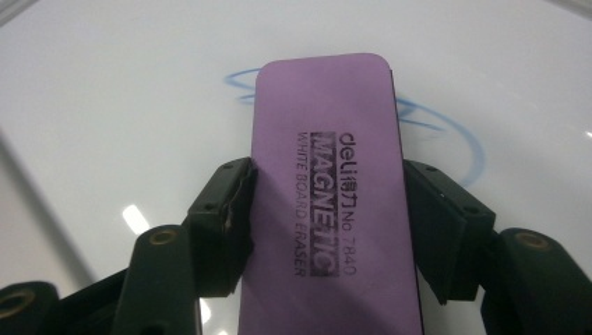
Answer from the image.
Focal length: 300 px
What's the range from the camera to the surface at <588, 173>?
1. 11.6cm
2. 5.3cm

1

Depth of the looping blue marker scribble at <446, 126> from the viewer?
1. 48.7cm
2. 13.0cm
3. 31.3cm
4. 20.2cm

2

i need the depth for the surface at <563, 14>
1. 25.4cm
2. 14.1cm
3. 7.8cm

2

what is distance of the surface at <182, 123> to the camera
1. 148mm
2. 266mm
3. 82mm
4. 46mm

1

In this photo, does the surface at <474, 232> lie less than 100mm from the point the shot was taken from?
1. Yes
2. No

1

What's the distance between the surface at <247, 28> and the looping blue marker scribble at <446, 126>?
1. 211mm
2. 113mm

2

